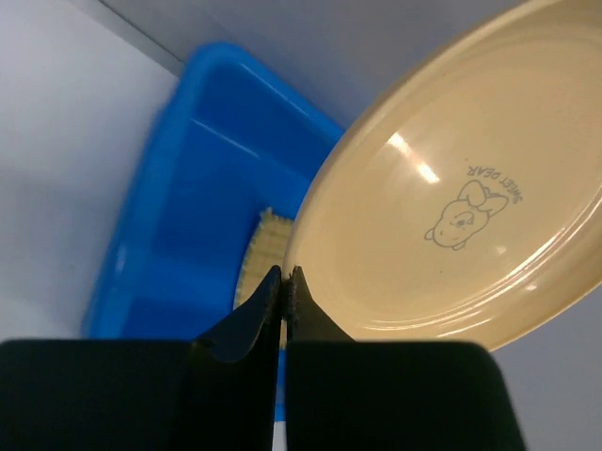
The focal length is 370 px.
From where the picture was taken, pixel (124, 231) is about 11.3 in away.
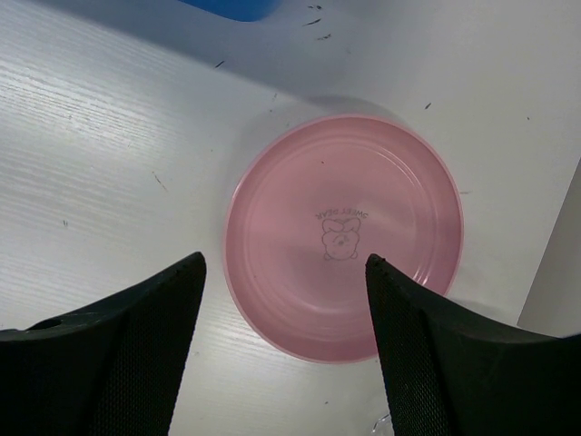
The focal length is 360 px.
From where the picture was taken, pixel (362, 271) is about 12.1 in away.
